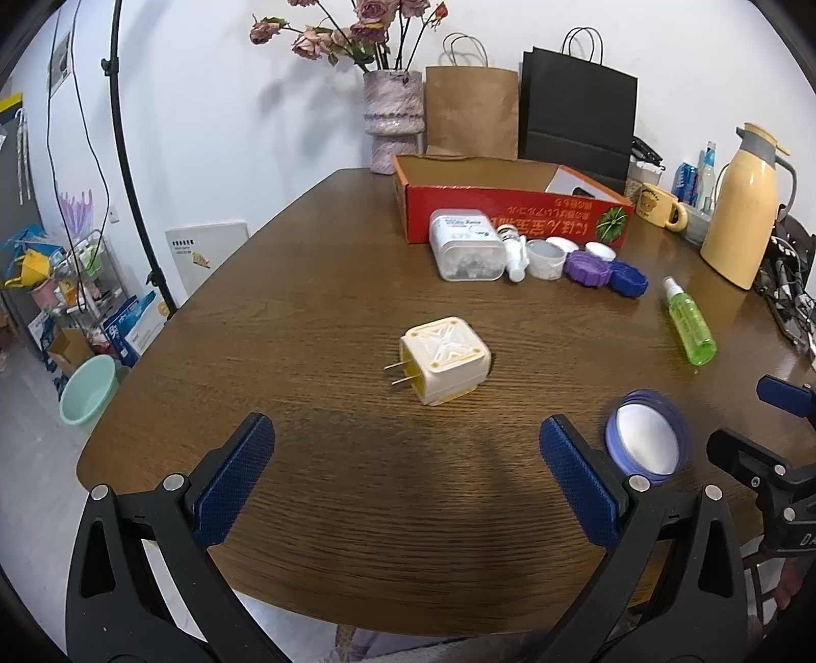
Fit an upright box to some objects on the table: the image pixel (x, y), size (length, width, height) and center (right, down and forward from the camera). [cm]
white charger plug: [443, 360]; [5.1, 3.9, 3.3]; [1.7, 2.3, 19.1] cm

